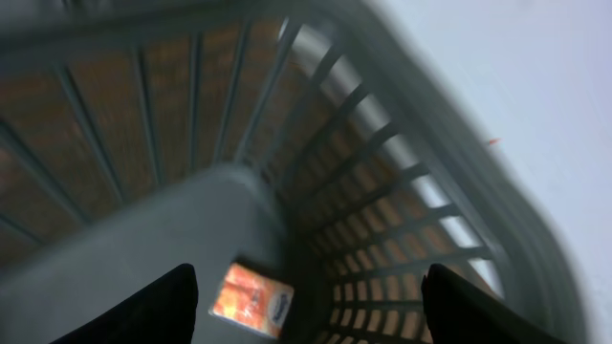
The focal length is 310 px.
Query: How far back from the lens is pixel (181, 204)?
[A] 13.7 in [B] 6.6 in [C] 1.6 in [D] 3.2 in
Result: [A]
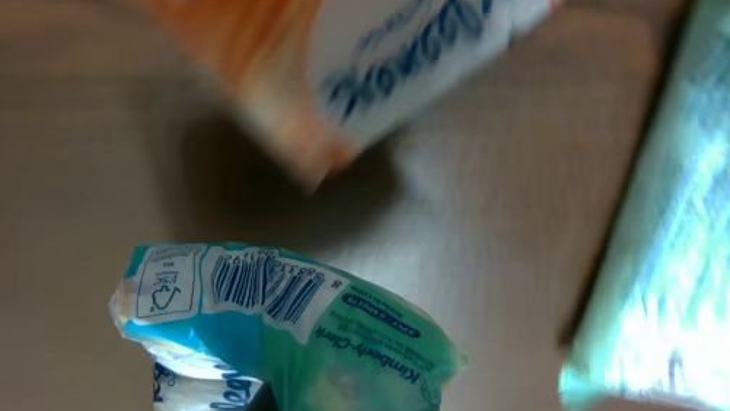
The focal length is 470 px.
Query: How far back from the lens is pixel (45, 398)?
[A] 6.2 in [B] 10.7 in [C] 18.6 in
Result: [A]
